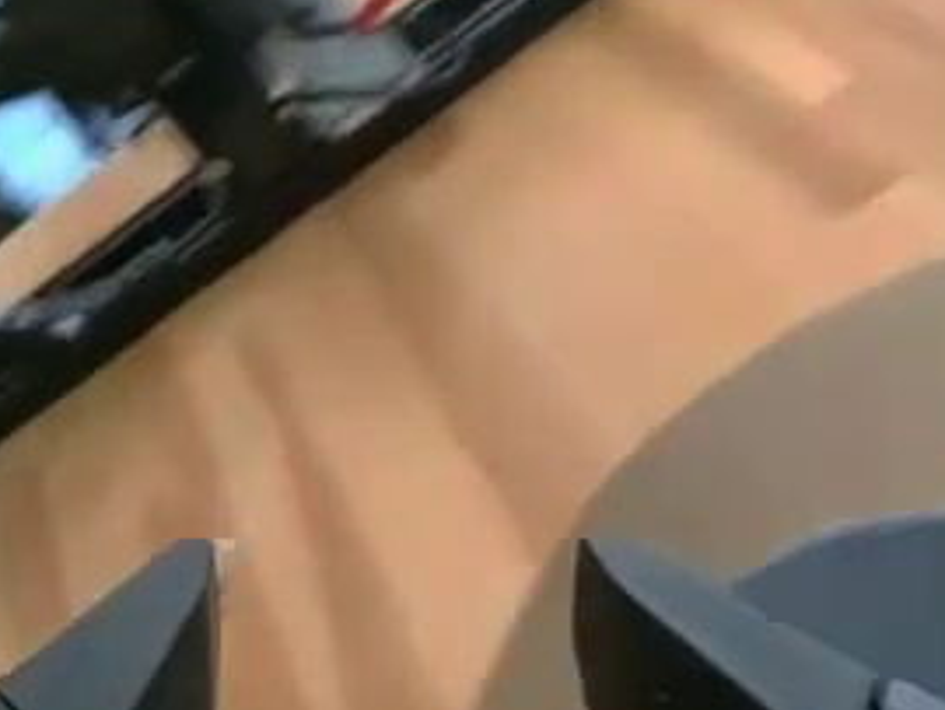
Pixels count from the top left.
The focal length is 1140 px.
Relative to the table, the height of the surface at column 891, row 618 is 5.9 centimeters.
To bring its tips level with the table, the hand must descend 21.6 centimeters.
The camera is 30.2 centimeters above the table.
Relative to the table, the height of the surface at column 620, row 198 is 0.0 centimeters.
